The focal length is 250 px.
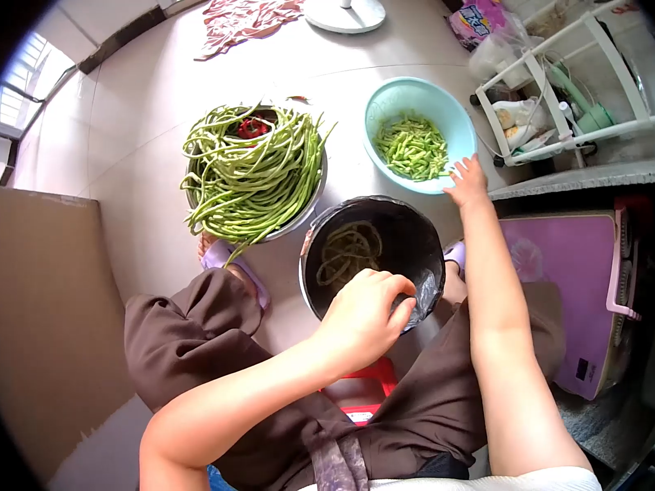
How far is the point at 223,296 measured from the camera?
0.39 metres

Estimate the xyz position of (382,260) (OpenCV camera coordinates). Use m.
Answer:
(0.142, 0.038, 0.644)

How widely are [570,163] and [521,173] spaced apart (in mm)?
261

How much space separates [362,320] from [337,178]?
54.0cm

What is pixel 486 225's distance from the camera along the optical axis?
0.32 meters

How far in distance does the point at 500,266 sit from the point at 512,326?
87mm

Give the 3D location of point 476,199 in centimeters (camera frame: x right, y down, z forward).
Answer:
(24.2, -7.8, 35.5)

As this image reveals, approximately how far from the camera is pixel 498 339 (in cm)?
22.6

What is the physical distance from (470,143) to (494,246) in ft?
1.53

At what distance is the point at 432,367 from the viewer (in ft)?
1.36

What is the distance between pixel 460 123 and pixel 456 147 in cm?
7.8

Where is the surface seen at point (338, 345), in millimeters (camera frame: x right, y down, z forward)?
(8, 85, 202)

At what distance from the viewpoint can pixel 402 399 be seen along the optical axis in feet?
1.36

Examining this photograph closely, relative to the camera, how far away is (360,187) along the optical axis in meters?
0.71

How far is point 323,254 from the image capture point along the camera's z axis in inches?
25.12

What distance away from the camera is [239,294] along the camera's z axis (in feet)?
1.47

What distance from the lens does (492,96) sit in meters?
0.61
